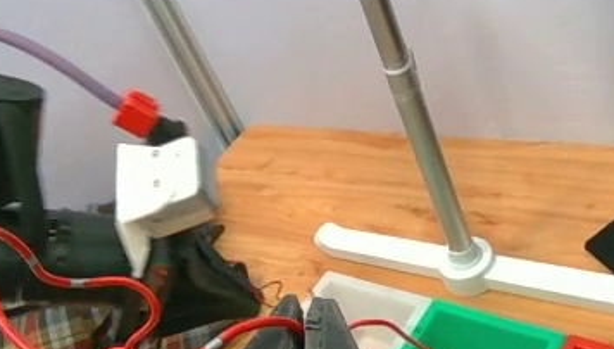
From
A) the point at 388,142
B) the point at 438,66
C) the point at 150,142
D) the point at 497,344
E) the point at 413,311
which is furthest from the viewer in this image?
the point at 388,142

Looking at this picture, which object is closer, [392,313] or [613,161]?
[392,313]

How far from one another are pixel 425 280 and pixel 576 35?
290mm

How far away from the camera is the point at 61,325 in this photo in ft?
2.491

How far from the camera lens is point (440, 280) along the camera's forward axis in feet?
2.447

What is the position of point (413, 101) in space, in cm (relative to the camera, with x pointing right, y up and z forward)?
(8.6, 5.8, 59.9)

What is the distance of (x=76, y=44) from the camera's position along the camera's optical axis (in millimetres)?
964

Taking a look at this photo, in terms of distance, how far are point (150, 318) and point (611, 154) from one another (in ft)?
1.835

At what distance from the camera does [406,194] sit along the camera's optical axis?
87.7cm

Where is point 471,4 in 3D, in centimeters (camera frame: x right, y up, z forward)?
(17.5, 17.9, 78.7)

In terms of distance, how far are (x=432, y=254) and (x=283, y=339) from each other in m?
0.653

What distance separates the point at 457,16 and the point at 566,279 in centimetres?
31.0

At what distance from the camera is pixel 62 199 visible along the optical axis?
3.155 feet

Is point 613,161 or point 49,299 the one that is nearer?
point 49,299

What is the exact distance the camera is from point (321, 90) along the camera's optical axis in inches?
39.83

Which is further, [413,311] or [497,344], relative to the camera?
[413,311]

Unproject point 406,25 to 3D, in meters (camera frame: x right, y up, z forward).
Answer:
(0.114, 0.169, 0.854)

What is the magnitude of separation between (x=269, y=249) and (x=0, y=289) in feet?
1.658

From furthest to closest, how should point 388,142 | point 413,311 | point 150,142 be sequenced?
point 388,142 → point 413,311 → point 150,142

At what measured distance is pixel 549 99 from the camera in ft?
2.666

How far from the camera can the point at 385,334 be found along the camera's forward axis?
2.328 ft

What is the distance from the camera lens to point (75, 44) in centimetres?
96.4

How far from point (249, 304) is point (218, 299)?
3.0cm
